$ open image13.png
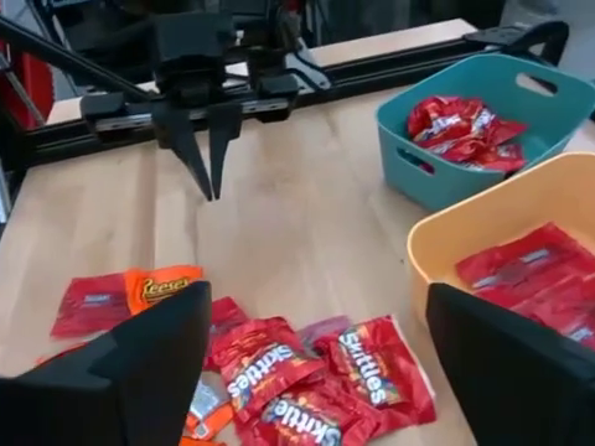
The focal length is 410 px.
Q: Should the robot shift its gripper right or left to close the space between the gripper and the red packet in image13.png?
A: left
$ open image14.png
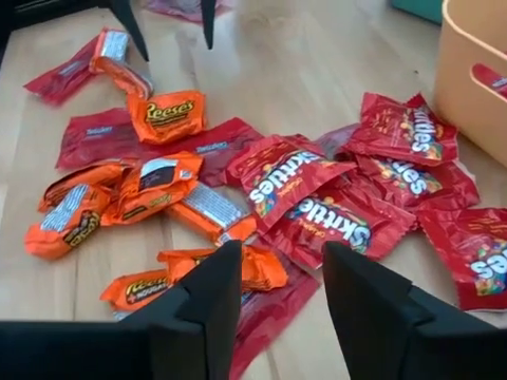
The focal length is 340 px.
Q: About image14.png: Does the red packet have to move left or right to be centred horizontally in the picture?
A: left
